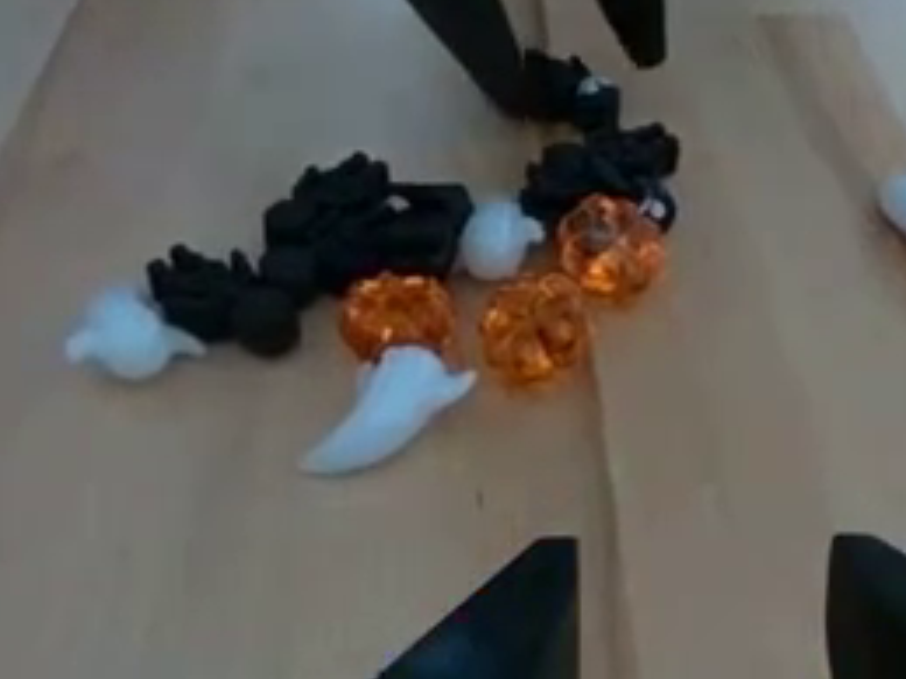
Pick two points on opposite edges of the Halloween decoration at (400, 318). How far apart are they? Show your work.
Actual size ≈ 2.2 cm
Edge pixels: (341, 318), (453, 318)
Size in the image = 453 − 341 = 112 px
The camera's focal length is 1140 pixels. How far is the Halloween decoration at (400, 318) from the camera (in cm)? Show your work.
Distance = focal length × actual size ÷ size in the image = 1140 × 2.2 ÷ 112 = 22.4 cm
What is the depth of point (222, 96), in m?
0.298
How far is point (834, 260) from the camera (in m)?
0.260
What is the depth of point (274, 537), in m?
0.196
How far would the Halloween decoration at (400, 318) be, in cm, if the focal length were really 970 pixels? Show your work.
Distance = focal length × actual size ÷ size in the image = 970 × 2.2 ÷ 112 = 19.1 cm
